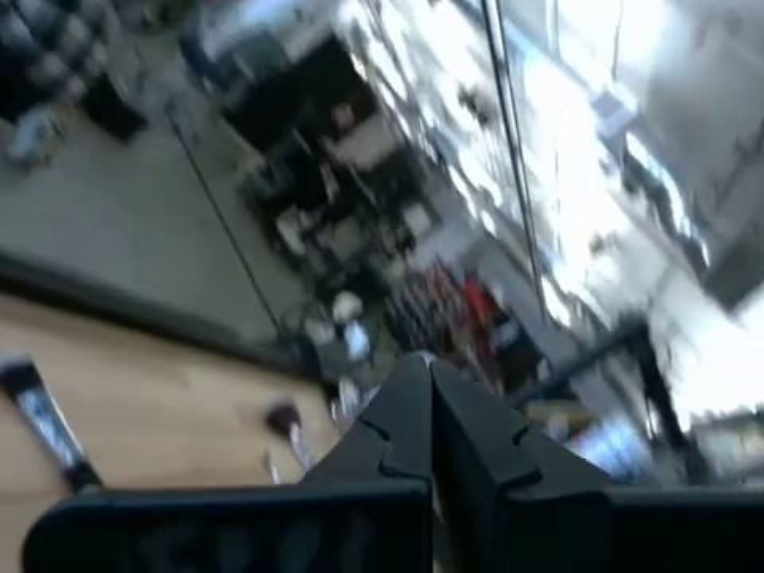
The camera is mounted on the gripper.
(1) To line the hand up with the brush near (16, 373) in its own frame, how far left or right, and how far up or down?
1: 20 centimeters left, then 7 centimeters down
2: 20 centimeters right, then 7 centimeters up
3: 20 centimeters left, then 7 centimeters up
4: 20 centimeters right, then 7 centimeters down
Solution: 1
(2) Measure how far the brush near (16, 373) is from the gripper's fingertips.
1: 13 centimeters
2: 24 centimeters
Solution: 2
